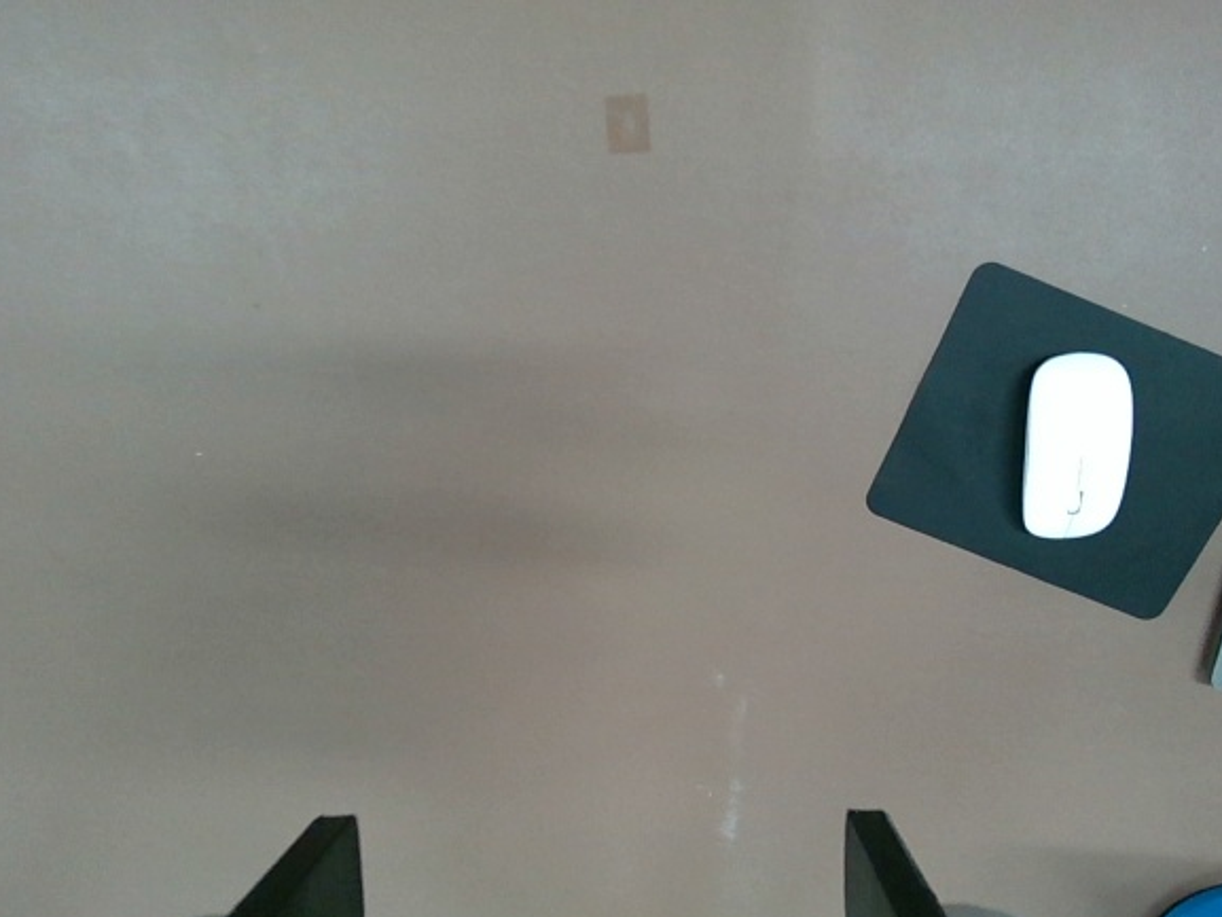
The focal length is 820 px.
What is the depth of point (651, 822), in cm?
60.2
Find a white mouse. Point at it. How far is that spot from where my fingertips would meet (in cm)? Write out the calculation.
Where the fingertips would meet: pixel (607, 827), depth ≈ 16.4 cm
White mouse: pixel (1079, 435), depth ≈ 47.1 cm
Ahead = object depth - fingertip depth = 47.1 - 16.4 = 30.7 cm
Right of the fingertips ≈ 25.3 cm
Down from the fingertips ≈ -11.0 cm
Straight-line distance = √(ahead² + right² + down²) = √(30.7² + 25.3² + (-11.0)²) = 41.3 cm
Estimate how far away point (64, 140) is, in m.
0.484
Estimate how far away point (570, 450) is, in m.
0.519
